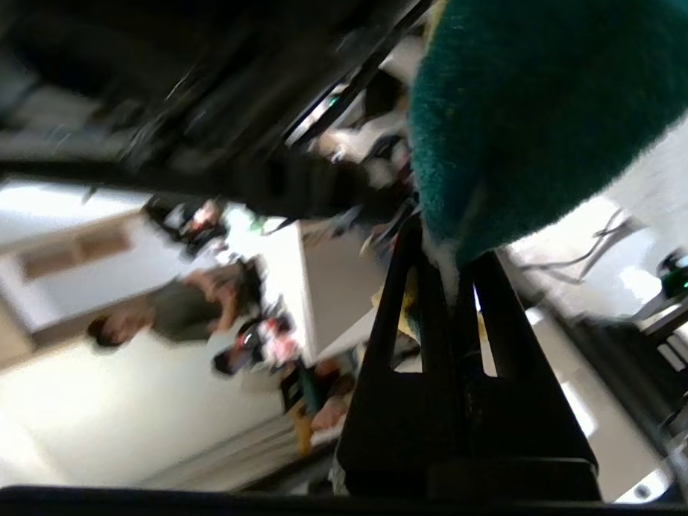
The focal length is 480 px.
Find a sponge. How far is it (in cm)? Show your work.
Location: (570, 63)
Edge pixels: (442, 9), (610, 181)
Size in pixels = sqrt((610 - 442)**2 + (181 - 9)**2) = 240 px
Physical size ~ 4.7 cm
Distance from the camera = focal length * physical size / size in pixels = 480 * 4.7 / 240 = 9.4 cm
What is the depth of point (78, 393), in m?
3.074
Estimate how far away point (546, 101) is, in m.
0.090
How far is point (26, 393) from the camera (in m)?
2.941
